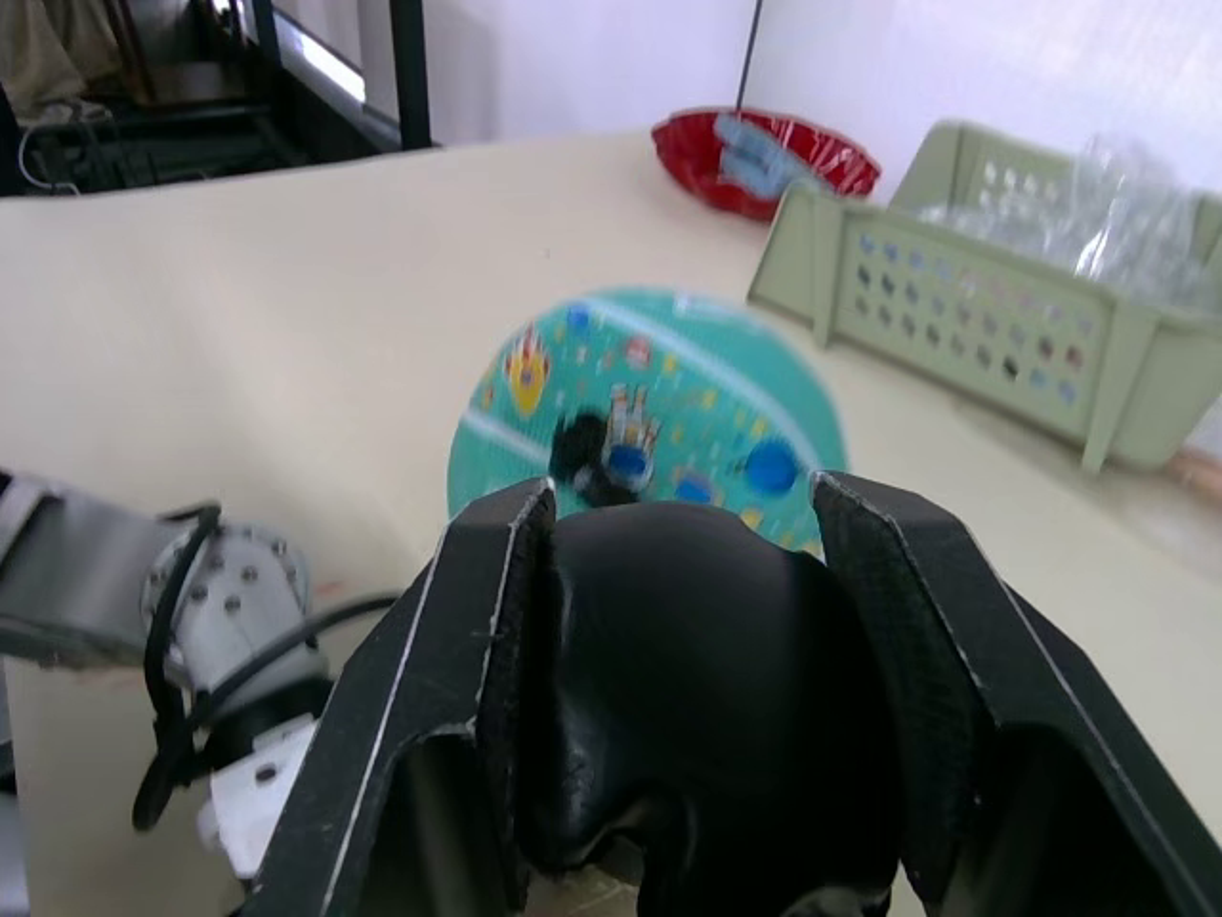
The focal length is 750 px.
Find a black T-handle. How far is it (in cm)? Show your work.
Position in the image: (697, 707)
Opposite edges: (535, 709), (888, 709)
Size in pixels = 888 - 535 = 353 px
Real size ≈ 3.3 cm
Distance from the camera = focal length * real size / size in pixels = 750 * 3.3 / 353 = 7.0 cm
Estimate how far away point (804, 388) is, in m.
0.30
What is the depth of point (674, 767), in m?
0.06
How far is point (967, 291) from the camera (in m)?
0.49
